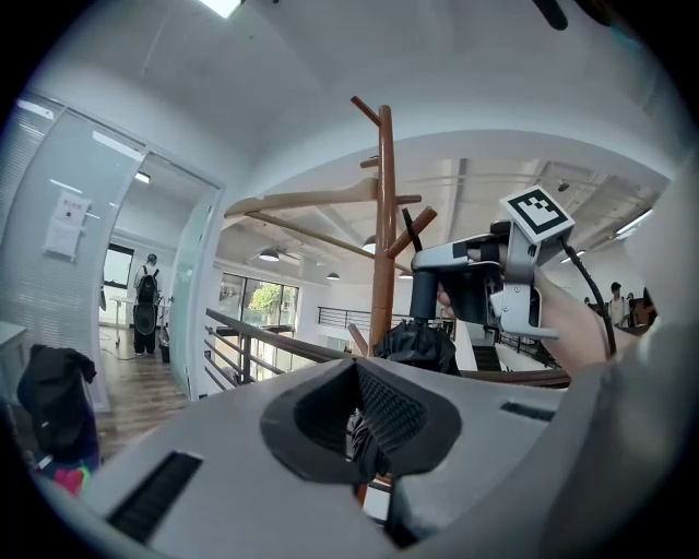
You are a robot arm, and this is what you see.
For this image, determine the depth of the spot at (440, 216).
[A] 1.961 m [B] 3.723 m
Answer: [B] 3.723 m
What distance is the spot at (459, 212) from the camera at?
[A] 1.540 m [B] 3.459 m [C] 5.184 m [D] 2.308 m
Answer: [B] 3.459 m
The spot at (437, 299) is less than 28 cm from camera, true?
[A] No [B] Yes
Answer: [B] Yes
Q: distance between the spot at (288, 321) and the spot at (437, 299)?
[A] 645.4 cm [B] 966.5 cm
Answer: [A] 645.4 cm
